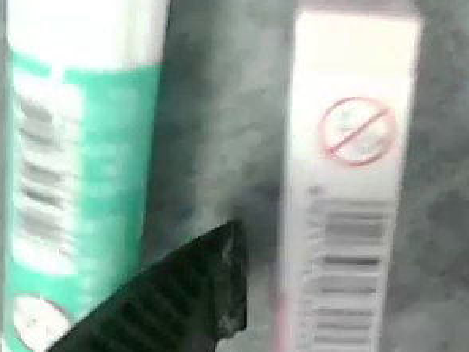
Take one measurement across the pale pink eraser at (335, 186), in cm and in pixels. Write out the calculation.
True span: about 1.6 cm
Opposite edges: (282, 182), (400, 191)
Apparent span = sqrt((400 - 282)^2 + (191 - 182)^2) = 118 px
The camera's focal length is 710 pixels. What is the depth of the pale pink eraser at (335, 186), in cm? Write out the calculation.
Depth = focal length * true span / apparent span = 710 * 1.6 / 118 = 9.6 cm
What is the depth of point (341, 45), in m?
0.089
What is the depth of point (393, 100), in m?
0.092
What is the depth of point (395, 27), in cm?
8.9
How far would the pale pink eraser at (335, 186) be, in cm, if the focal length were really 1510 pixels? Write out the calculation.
Depth = focal length * true span / apparent span = 1510 * 1.6 / 118 = 20.5 cm
